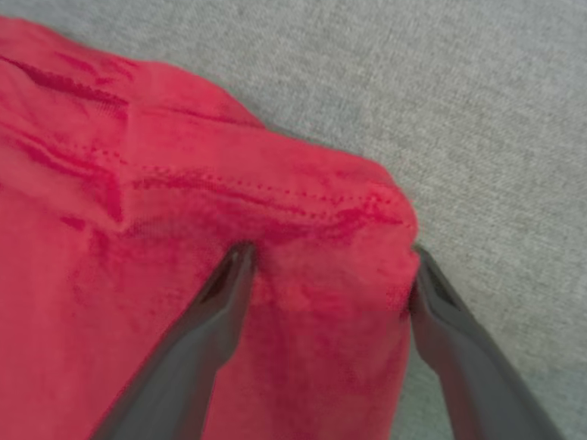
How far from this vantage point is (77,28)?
5.03 inches

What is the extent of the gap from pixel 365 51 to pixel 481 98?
0.040 meters

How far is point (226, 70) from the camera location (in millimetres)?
122

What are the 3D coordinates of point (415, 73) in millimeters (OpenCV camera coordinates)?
(39, -47, 116)

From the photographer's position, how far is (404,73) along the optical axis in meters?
0.117

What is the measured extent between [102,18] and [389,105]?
3.94 inches

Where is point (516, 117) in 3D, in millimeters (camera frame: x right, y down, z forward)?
(70, -32, 112)

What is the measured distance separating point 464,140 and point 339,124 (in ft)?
0.128

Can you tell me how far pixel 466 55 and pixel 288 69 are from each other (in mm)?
57

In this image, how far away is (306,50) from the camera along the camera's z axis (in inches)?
4.73

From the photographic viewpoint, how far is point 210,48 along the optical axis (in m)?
0.123

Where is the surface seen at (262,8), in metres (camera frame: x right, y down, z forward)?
(-0.010, -0.069, 0.122)

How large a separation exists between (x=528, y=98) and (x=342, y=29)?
0.206 feet

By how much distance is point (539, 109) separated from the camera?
112mm

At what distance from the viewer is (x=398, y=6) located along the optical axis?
11.7 centimetres

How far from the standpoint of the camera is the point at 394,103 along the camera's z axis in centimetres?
11.7

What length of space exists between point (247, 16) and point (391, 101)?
0.055 meters

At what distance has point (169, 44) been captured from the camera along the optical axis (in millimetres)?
124
